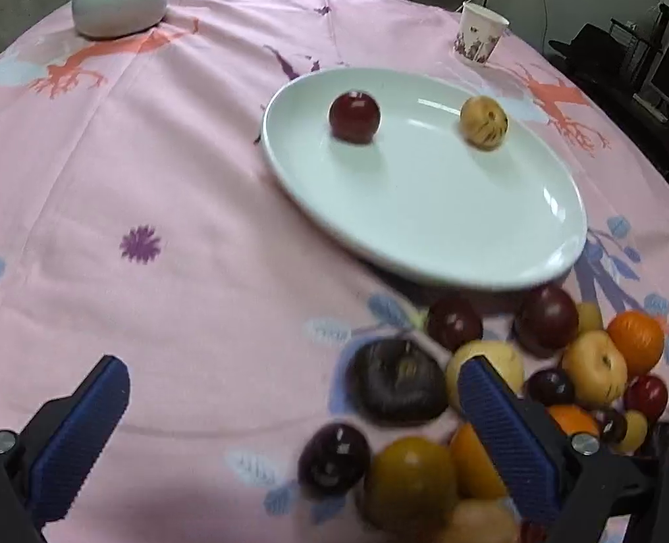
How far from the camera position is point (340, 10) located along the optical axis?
0.547m

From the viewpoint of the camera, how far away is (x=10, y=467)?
0.054 metres

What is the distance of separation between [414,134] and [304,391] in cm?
24.5

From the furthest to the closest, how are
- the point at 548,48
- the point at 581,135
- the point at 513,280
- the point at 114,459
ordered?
the point at 548,48 > the point at 581,135 > the point at 513,280 > the point at 114,459

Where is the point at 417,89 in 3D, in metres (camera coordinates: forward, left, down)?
(0.355, -0.083, -0.172)

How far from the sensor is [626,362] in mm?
200

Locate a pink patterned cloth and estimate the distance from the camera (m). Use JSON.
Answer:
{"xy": [93, 192], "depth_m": 0.232}

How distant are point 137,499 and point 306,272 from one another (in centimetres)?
14.7

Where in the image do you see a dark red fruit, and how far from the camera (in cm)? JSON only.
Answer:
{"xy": [354, 117], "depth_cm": 28.6}

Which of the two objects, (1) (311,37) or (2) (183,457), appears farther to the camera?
(1) (311,37)

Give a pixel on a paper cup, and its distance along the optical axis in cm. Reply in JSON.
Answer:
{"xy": [482, 33], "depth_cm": 46.1}

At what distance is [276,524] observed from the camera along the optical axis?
0.142 metres

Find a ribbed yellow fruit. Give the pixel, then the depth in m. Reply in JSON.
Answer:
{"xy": [484, 122], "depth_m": 0.323}

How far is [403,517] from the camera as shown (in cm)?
13.3

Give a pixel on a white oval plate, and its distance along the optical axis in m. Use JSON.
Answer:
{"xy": [424, 214], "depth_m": 0.270}

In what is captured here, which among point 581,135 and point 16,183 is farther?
point 581,135

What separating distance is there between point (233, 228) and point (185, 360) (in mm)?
90

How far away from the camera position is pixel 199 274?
21.2 centimetres

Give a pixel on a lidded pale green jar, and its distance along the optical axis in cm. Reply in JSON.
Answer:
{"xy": [120, 2], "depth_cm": 37.0}

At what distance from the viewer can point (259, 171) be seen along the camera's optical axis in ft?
0.882

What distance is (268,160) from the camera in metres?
0.232

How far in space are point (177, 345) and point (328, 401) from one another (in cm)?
7.7

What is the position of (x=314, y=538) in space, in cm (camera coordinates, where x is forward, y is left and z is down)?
(14.1, 0.5, 11.1)
